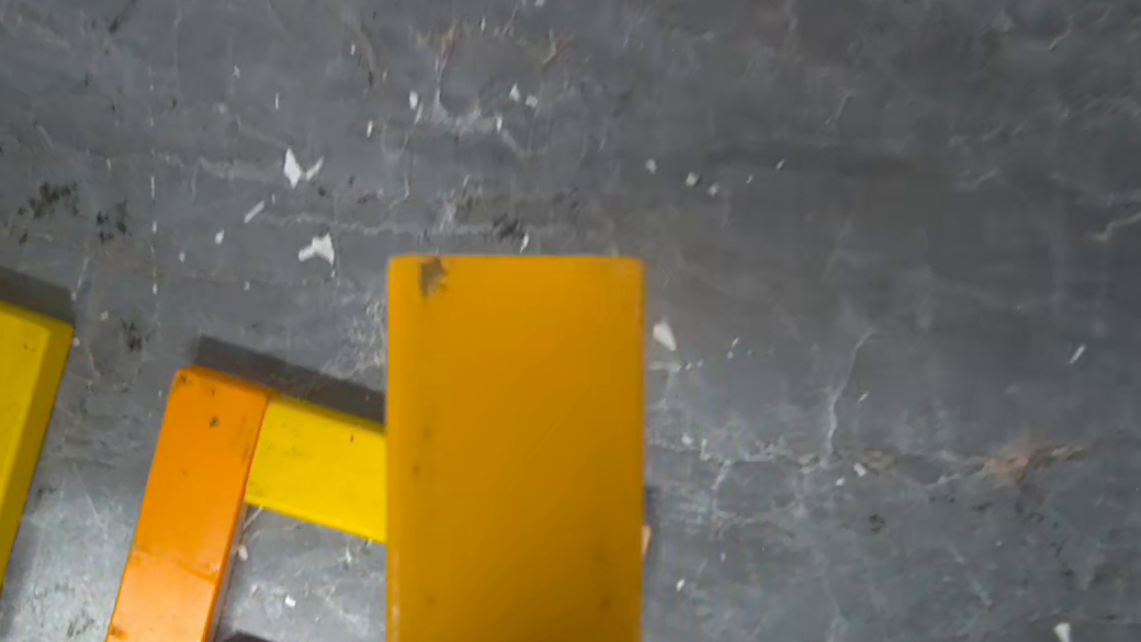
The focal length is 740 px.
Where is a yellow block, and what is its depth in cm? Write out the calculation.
Pixel: (516, 338)
Edges: (388, 628), (640, 630)
Apparent size = √((640 − 388)² + (630 − 628)²) = 252 px
Actual size ≈ 2.7 cm
Depth = focal length × actual size / apparent size = 740 × 2.7 / 252 = 7.9 cm
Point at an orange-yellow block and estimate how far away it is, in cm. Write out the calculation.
Pixel: (187, 530)
Edges: (138, 518), (232, 542)
Apparent size = √((232 − 138)² + (542 − 518)²) = 97 px
Actual size ≈ 2.8 cm
Depth = focal length × actual size / apparent size = 740 × 2.8 / 97 = 21.4 cm
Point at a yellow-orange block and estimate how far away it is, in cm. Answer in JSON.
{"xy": [3, 348], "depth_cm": 21.3}
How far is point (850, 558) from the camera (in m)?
0.239
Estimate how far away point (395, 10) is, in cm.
22.6
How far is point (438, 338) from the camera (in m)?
0.076
